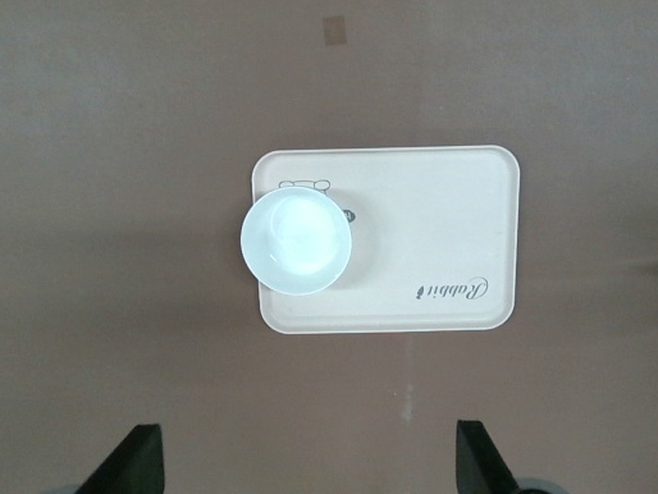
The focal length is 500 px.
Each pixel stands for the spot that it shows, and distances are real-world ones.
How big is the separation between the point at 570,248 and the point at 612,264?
5.6cm

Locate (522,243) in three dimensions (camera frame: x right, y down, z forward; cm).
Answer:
(23.1, -0.4, 58.3)

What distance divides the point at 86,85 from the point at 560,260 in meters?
0.587

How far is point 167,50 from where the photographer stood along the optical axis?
0.553m

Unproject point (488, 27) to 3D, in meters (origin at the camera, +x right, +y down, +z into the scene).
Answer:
(0.174, -0.240, 0.534)

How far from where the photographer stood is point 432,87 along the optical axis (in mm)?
550

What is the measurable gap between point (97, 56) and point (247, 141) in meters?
0.190

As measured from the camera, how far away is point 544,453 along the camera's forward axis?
639mm

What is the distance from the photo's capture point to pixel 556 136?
0.556 metres

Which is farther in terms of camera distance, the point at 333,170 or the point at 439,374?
the point at 439,374

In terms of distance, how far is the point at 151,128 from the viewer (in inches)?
22.52

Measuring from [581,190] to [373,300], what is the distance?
27.7 cm

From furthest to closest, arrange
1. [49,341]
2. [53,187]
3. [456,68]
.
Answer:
[49,341]
[53,187]
[456,68]

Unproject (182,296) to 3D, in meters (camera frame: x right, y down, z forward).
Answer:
(-0.179, 0.060, 0.613)

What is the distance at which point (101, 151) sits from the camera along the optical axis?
1.901 feet

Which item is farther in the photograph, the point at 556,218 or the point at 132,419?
the point at 132,419

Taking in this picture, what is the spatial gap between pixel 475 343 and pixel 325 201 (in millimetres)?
263

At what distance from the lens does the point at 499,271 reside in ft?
1.935

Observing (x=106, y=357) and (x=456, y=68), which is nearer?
(x=456, y=68)

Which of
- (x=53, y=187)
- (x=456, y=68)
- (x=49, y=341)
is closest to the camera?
(x=456, y=68)

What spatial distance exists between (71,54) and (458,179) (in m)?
0.460

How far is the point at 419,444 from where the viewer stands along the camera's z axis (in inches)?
25.33

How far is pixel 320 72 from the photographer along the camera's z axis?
55.1 cm
